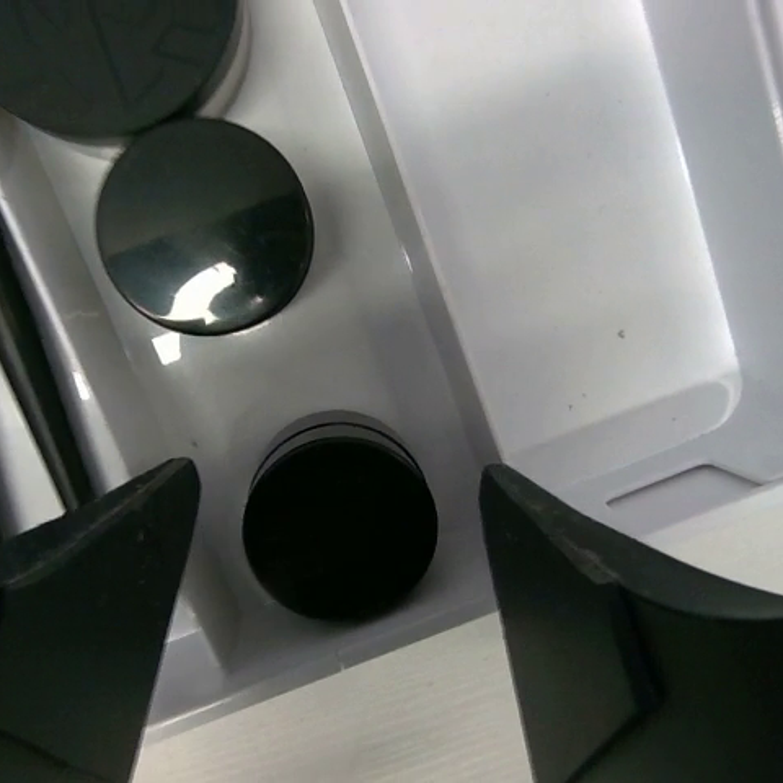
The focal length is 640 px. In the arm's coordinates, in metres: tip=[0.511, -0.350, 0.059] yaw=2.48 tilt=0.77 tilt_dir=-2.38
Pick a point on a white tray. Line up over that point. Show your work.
White tray: pixel (760, 278)
Where the gripper would land: (338, 474)
Gap right in the image ≈ 0.109 m
Gap up in the image ≈ 0.048 m
Image right, in the arm's axes = (cos(yaw), sin(yaw)) = (cos(2.48), sin(2.48)) = (-0.789, 0.614)
Image up, in the arm's axes = (-sin(yaw), cos(yaw)) = (-0.614, -0.789)
Move = gap right * image right + gap up * image up = 0.109 * (-0.789, 0.614) + 0.048 * (-0.614, -0.789) = (-0.115, 0.029) m
Target = tip + move = (0.511, -0.350) + (-0.115, 0.029) = (0.396, -0.321) m
Length of the move = sqrt((-0.115)^2 + 0.029^2) = 0.119 m
Already lined up (within 0.02 m)? 0.119 >= 0.02, so no
